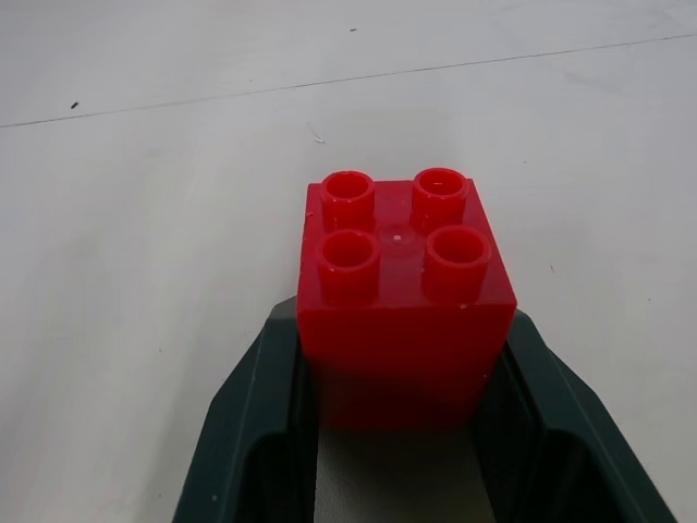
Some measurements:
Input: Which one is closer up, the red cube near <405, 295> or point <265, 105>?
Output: The red cube near <405, 295> is nearer the lens.
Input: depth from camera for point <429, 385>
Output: That's 7.0cm.
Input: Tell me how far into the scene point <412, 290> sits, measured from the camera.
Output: 6.3cm or so.
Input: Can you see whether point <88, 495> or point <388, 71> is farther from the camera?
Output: Point <388, 71> is the farther one.
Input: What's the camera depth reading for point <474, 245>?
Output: That's 6.4cm.
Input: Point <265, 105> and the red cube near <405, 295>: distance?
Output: approx 13.5cm
